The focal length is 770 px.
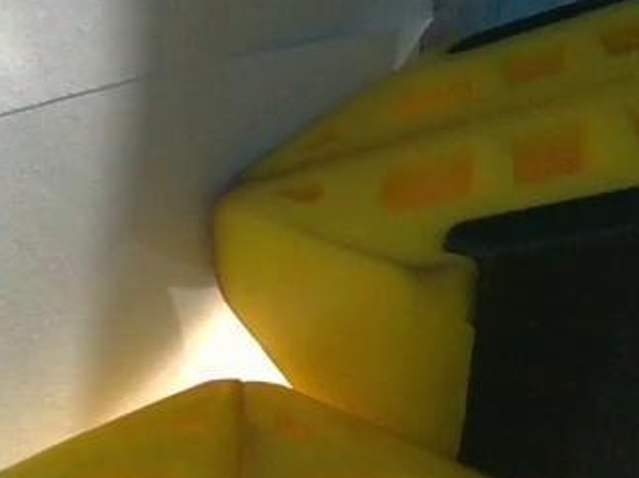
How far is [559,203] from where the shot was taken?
6.5 centimetres

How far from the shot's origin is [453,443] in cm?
7.6

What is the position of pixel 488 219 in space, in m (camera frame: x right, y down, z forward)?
(0.014, -0.002, 0.067)

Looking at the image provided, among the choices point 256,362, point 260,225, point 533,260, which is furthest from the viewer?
point 256,362

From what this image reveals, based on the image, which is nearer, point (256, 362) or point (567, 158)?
point (567, 158)

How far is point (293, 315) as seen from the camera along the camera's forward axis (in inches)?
3.34

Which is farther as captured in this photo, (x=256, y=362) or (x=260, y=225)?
(x=256, y=362)

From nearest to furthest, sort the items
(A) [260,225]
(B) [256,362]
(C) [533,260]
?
1. (C) [533,260]
2. (A) [260,225]
3. (B) [256,362]

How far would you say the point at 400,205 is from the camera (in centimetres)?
7.8

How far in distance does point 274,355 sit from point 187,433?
1.7cm

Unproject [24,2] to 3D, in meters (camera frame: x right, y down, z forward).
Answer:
(-0.028, -0.023, 0.069)

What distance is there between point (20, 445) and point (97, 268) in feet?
0.07

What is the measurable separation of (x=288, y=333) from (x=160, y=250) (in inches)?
0.71

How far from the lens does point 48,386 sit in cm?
8.8

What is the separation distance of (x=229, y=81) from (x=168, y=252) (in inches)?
0.86

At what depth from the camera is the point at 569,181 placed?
0.223 feet

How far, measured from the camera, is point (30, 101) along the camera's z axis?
0.07m

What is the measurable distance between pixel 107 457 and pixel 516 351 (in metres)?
0.04

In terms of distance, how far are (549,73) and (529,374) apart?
36 mm

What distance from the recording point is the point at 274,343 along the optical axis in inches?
3.60

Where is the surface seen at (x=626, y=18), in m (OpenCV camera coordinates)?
(0.035, -0.025, 0.089)

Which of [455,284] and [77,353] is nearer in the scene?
[455,284]

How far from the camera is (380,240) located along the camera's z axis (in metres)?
0.07
